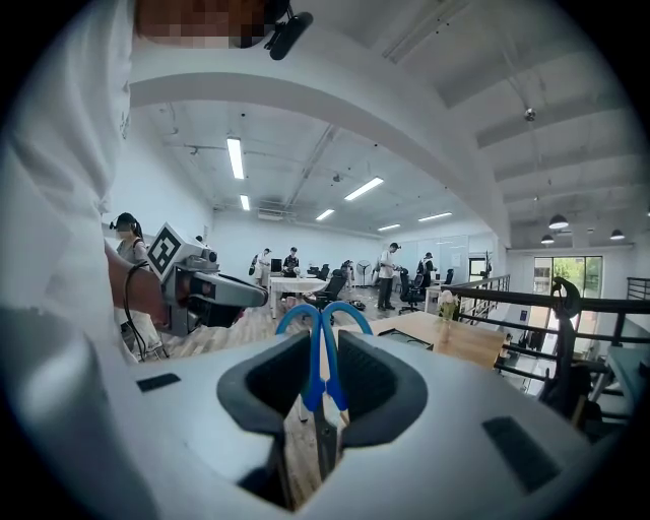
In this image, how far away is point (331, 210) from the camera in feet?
15.682

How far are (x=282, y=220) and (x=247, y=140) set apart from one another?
369.5 cm

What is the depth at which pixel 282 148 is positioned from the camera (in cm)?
269.4

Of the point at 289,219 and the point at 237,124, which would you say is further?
the point at 289,219

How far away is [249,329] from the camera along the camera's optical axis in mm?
2311

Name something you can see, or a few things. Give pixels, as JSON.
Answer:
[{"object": "scissors", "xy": [321, 355]}]

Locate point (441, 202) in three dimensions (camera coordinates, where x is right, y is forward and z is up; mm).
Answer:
(4389, 4713, 2052)

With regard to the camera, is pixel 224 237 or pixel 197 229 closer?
pixel 197 229

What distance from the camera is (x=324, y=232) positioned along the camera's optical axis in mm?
6319

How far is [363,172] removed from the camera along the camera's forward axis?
12.011ft

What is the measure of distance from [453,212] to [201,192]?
8.630 meters

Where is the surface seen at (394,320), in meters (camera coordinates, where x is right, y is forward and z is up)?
(0.563, 1.102, -0.499)

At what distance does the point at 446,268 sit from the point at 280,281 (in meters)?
5.585

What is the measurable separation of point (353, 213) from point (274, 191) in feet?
11.213

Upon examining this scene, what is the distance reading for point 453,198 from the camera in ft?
13.830

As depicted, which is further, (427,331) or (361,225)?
(361,225)

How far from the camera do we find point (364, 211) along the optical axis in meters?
6.327

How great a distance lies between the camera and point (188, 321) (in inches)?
7.19
